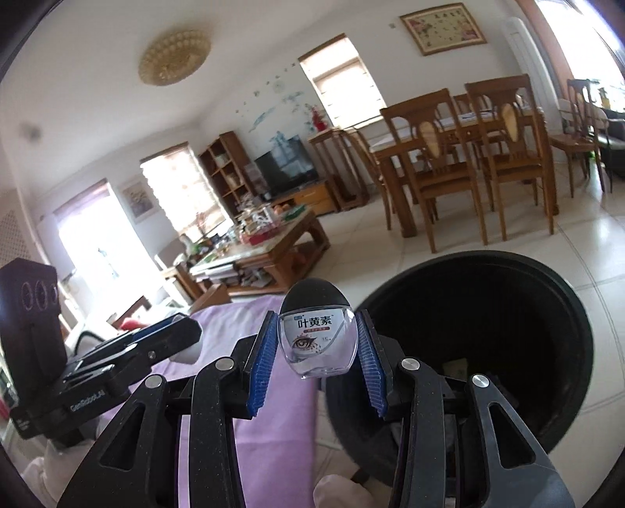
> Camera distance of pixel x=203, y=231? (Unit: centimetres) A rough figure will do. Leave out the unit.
352
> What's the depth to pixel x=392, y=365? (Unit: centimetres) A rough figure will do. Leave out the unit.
9
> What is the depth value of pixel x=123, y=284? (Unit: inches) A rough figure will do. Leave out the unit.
106
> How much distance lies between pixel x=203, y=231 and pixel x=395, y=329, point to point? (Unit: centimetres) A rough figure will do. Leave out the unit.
375
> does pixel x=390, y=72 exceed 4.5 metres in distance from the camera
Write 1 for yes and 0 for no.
0
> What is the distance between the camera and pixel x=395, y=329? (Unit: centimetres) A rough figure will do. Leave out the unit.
31
